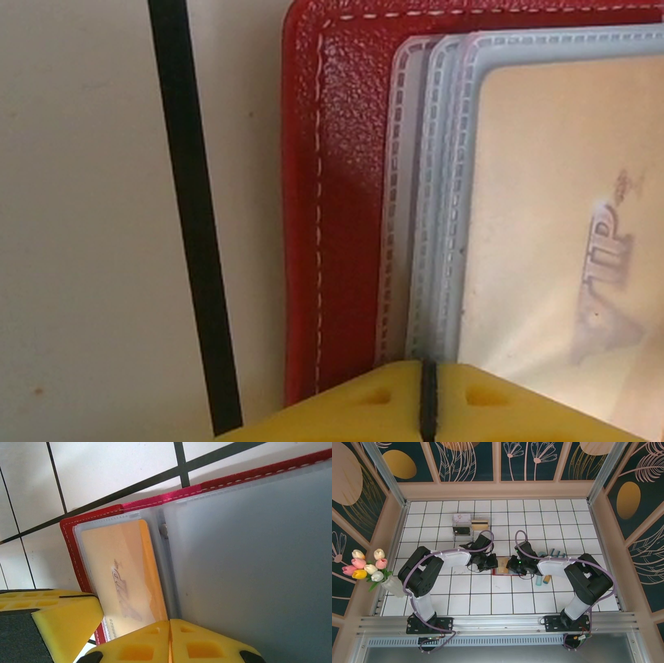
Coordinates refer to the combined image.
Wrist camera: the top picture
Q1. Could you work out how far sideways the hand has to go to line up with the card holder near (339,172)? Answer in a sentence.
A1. Centering the tool tip on the card holder near (339,172) calls for a sideways translation of 0.4 inches to the left.

